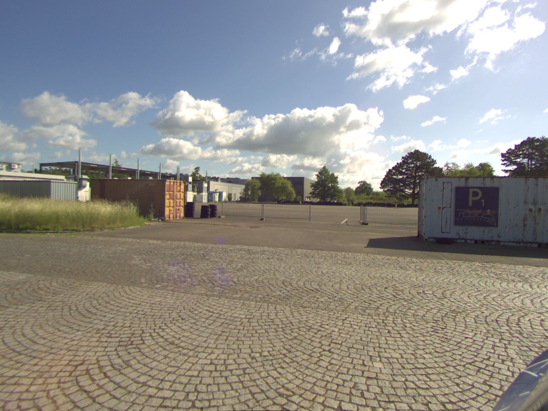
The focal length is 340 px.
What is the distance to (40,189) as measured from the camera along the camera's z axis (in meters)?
24.6

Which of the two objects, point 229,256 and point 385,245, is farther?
point 385,245

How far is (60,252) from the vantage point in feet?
28.8

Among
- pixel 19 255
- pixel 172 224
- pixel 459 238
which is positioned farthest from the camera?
pixel 172 224

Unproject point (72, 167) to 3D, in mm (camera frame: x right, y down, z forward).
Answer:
(-37364, -6676, 61282)

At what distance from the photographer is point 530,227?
1305 centimetres

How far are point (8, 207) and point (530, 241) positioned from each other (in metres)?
22.8

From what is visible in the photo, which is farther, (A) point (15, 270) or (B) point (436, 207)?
(B) point (436, 207)

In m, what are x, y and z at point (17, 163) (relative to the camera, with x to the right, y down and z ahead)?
(-38.94, -6.17, 49.95)

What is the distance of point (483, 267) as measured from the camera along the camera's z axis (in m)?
8.51

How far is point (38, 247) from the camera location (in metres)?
9.60

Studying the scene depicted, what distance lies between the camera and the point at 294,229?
16.8 metres

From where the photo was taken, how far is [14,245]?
9.76 meters

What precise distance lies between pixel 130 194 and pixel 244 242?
13.3 meters

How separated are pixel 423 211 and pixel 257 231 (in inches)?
293

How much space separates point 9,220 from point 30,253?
9003 mm

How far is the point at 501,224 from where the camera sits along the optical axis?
13299mm

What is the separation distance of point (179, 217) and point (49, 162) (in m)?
50.1

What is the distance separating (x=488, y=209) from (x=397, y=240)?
361 centimetres

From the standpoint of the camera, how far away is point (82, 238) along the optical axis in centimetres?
1217

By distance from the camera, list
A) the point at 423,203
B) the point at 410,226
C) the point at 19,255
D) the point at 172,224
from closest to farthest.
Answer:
the point at 19,255 < the point at 423,203 < the point at 172,224 < the point at 410,226

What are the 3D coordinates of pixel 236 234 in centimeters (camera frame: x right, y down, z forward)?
(-159, 117, 1428)
